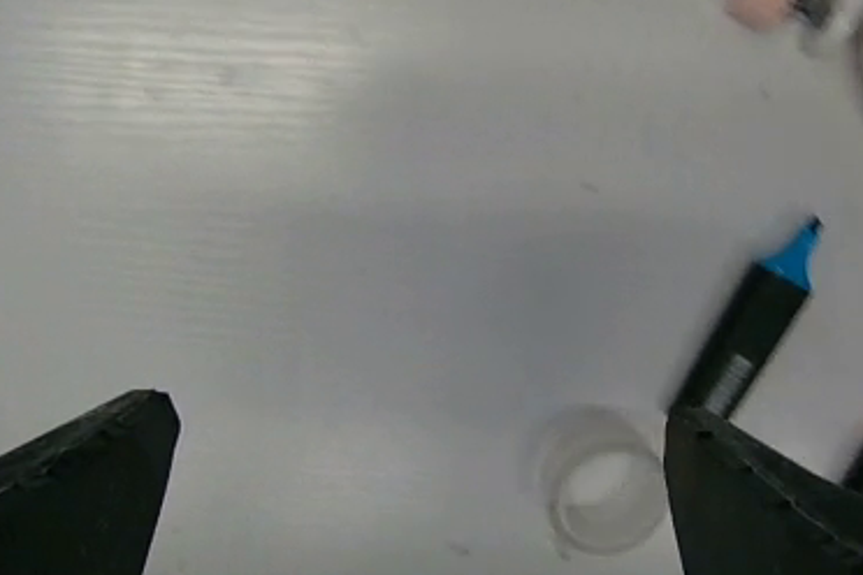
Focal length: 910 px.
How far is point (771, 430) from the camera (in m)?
0.387
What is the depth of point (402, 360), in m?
0.367
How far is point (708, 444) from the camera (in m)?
0.124
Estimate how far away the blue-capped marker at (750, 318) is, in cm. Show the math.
True size ~ 2.6 cm
Opposite edges: (727, 305), (783, 337)
Size in pixels = sqrt((783 - 727)**2 + (337 - 305)**2) = 64 px
Distance from the camera = focal length * true size / size in pixels = 910 * 2.6 / 64 = 37.0 cm
